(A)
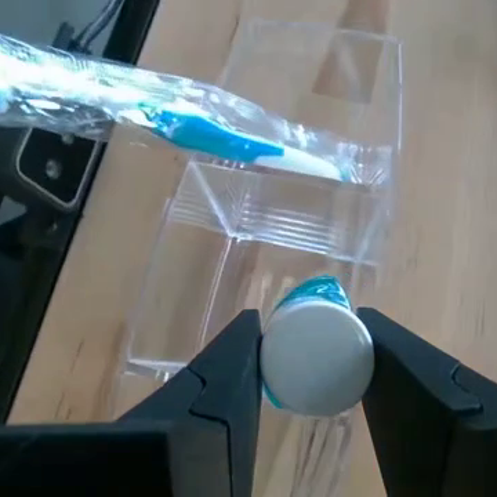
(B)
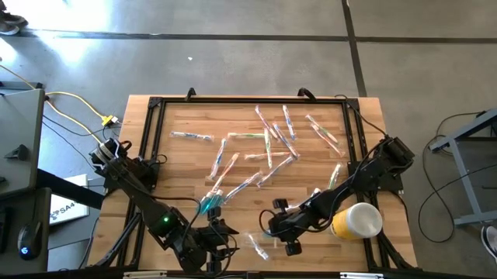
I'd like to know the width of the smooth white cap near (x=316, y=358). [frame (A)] Somewhere near 2.0 cm.
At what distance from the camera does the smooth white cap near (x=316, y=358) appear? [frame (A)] It's roughly 8.0 cm from the lens.
